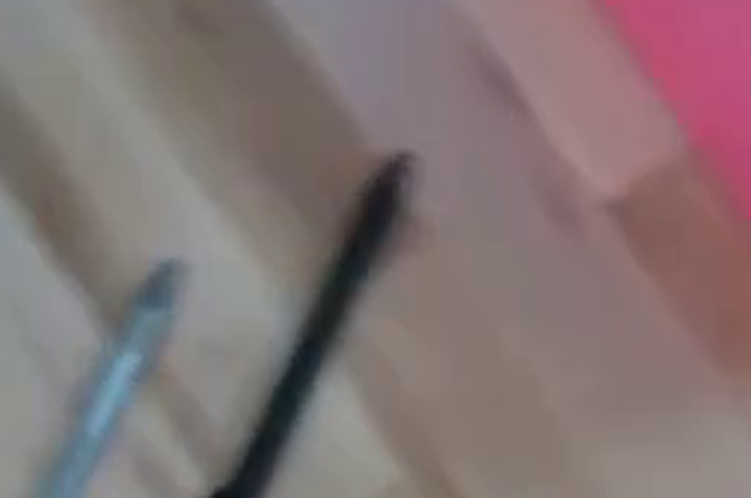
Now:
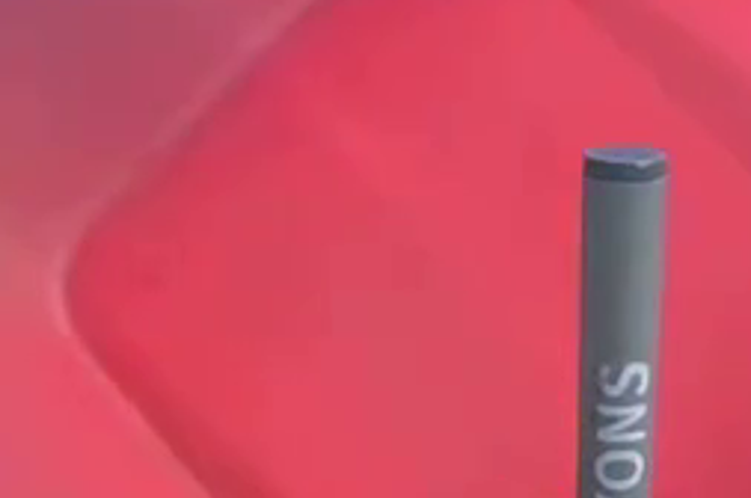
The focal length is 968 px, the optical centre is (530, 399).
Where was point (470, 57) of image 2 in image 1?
out of view
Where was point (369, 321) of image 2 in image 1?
out of view
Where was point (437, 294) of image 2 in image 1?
out of view
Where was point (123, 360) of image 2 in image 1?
out of view
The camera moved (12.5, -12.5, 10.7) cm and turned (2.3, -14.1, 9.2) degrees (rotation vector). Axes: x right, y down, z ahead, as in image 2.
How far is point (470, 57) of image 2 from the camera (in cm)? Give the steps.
In image 1: out of view, so can't triangulate
Depth by eye: about 16.1 cm
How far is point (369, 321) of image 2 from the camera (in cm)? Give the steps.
In image 1: out of view, so can't triangulate
Depth by eye: about 16.0 cm
